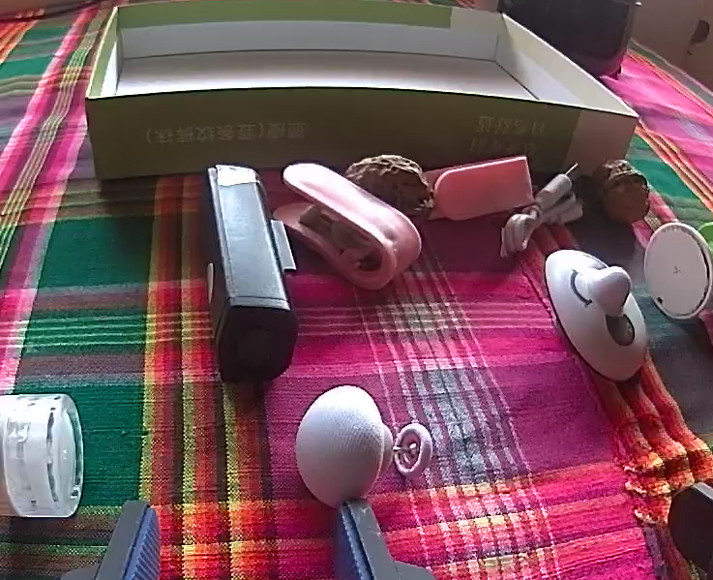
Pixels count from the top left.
Depth reading at the white lid at (30, 455)? -> I'd estimate 0.101 m.
Depth reading at pixel (505, 538)? -> I'd estimate 0.126 m.
Depth reading at the white round knob at (345, 440)? -> I'd estimate 0.117 m.
Depth reading at pixel (664, 495)? -> I'd estimate 0.141 m.
Depth reading at pixel (125, 452)? -> I'd estimate 0.130 m.
Depth reading at pixel (532, 114)? -> I'd estimate 0.237 m.
At what distance from the camera does pixel (540, 439) appear? -> The depth is 0.150 m.
